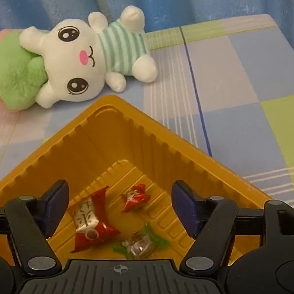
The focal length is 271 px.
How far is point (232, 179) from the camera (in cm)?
17.5
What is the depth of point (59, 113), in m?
0.409
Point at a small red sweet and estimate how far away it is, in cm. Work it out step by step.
Pixel: (136, 197)
Opposite edges: (124, 201), (146, 193)
Size in pixels = sqrt((146 - 124)^2 + (201 - 193)^2) = 23 px
Real size: about 2.2 cm
Depth = focal length * real size / size in pixels = 271 * 2.2 / 23 = 25.9 cm
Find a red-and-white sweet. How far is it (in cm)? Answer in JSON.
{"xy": [90, 219], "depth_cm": 22.8}
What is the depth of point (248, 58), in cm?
35.4
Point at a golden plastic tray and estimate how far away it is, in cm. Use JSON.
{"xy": [84, 138], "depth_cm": 27.7}
